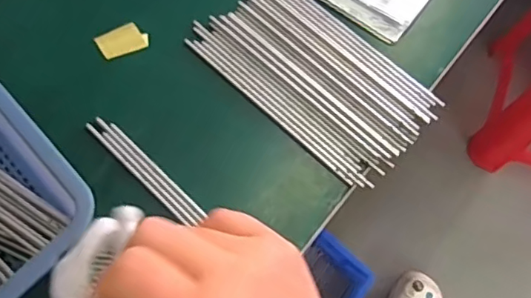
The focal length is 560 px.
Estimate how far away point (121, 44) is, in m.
0.65
